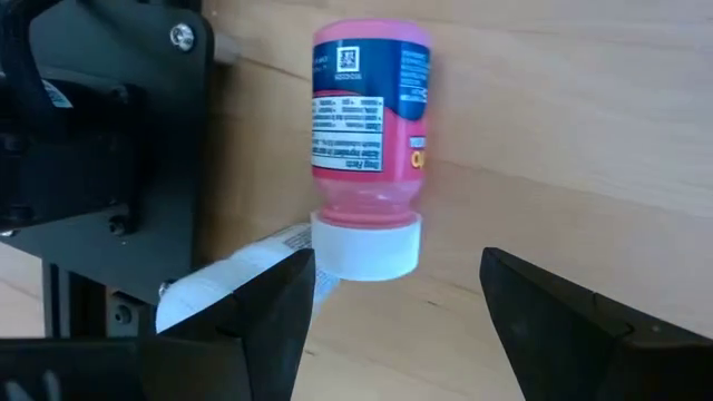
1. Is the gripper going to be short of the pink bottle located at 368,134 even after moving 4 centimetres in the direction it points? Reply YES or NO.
NO
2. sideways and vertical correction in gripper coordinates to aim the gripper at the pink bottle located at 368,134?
left 0.7 centimetres; up 3.7 centimetres
